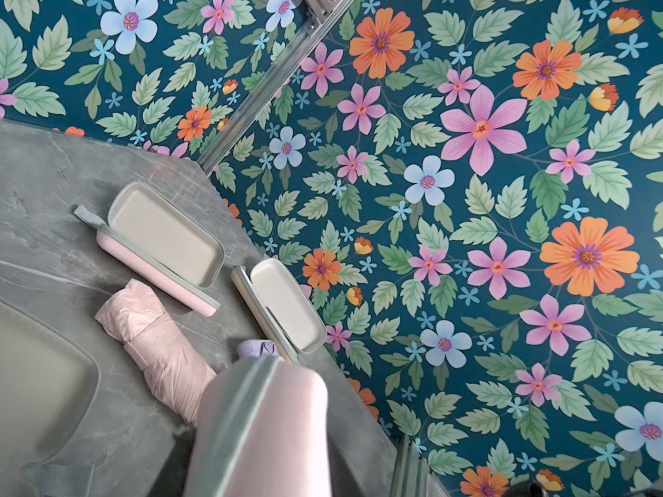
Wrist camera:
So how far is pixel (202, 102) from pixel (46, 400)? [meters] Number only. 0.579
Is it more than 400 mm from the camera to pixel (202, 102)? Yes
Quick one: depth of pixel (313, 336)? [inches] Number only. 25.7
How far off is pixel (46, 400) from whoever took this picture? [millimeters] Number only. 256
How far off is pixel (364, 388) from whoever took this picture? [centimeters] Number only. 81.2
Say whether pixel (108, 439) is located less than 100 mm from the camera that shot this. No
